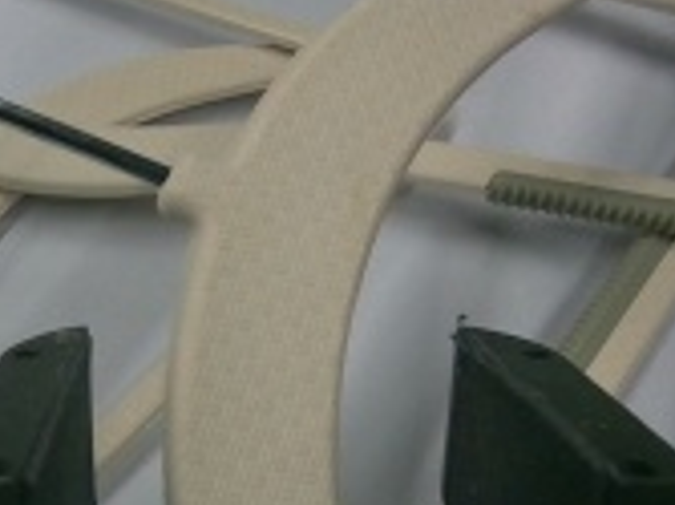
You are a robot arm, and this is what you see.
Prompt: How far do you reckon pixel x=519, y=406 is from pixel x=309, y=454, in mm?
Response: 23

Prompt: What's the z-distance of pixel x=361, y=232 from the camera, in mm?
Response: 103

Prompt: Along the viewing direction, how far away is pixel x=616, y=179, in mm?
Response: 187

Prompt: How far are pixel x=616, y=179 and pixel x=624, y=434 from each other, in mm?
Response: 114

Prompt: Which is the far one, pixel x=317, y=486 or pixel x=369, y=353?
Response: pixel x=369, y=353

